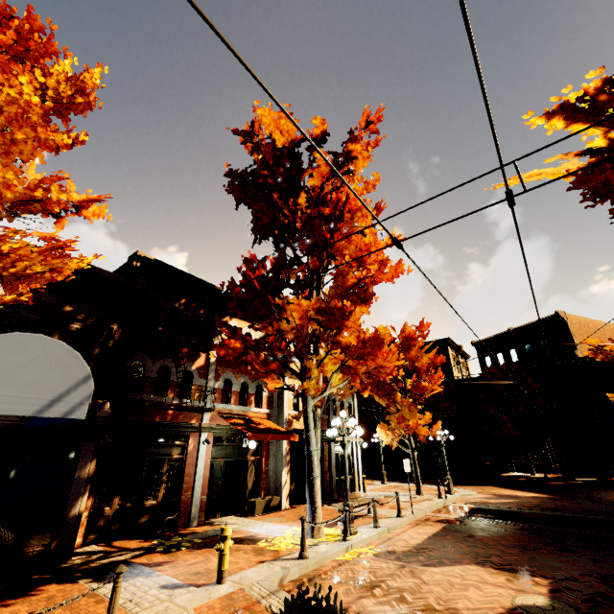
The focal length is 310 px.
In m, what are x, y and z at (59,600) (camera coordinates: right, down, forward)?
(-4.56, 5.41, 5.66)

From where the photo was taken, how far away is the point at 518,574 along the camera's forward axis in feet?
22.7

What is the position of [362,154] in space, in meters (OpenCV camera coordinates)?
(2.46, -6.79, 13.71)

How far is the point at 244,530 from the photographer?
10266 millimetres

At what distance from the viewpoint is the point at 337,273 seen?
944cm

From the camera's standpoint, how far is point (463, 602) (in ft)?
18.6

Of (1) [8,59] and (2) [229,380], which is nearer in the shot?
(1) [8,59]

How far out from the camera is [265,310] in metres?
11.3

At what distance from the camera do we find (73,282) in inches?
356

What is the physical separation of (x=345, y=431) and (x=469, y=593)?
17.3 feet

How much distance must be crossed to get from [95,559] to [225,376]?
283 inches

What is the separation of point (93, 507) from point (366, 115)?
58.7 ft

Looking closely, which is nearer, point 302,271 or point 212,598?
point 212,598

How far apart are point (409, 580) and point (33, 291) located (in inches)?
459

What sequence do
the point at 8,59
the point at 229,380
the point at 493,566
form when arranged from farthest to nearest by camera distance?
the point at 229,380, the point at 493,566, the point at 8,59

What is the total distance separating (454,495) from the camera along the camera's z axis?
669 inches

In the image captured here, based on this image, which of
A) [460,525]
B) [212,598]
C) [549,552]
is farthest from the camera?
[460,525]

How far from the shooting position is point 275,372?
12.3 meters

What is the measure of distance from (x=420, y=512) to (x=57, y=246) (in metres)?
15.1

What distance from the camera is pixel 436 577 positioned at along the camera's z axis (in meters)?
6.79

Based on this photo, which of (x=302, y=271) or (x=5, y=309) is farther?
(x=302, y=271)

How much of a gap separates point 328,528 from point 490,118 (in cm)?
1196

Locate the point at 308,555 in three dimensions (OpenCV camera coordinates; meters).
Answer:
(0.04, 6.15, 7.58)
